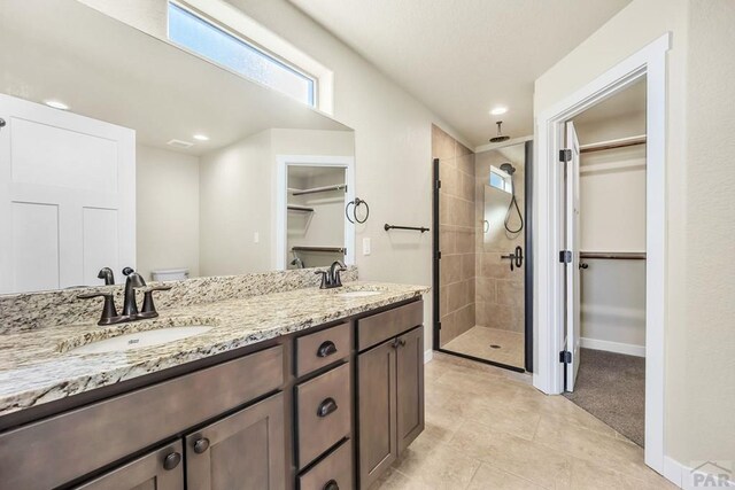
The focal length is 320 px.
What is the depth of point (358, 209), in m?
2.277
